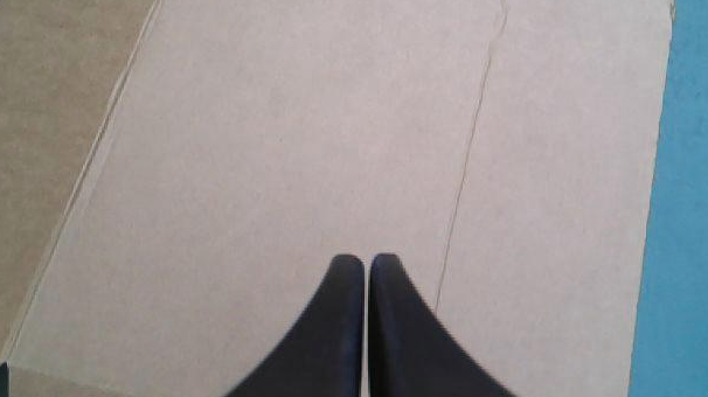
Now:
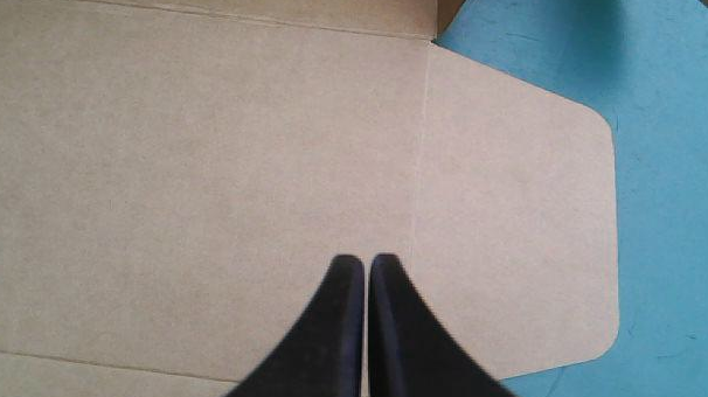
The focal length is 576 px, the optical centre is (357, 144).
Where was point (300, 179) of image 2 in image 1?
[288, 277]
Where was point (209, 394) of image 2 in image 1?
out of view
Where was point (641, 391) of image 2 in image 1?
out of view
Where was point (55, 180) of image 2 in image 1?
[41, 280]
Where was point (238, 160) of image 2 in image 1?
[226, 257]
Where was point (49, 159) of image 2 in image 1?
[35, 257]
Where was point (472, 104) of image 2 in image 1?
[461, 195]
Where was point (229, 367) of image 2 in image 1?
out of view
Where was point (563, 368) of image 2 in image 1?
out of view
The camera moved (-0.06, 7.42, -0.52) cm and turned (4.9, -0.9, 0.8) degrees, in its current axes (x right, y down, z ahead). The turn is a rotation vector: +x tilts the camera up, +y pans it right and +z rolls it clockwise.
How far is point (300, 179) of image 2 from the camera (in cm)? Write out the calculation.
Same point in image 1: (288, 277)
Lens distortion: small
With the camera's turn undone = (288, 277) rotated by (-4.9, 0.9, -0.8) degrees = (298, 331)
Shift in y = 331 − 179 = 152 px
Pixels from centre = 331 − 144 = 187 px
Depth = (focal length × move down − pixels from centre × move ahead) / shift = (576 × 7.42 − 187 × (-0.52)) / 152 = (4273.92 − (-97.24)) / 152 = 4371.16 / 152 = 28.8 cm
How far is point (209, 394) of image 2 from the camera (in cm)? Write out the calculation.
Same point in image 1: out of view, so can't triangulate
Depth by eye ≈ 25.1 cm
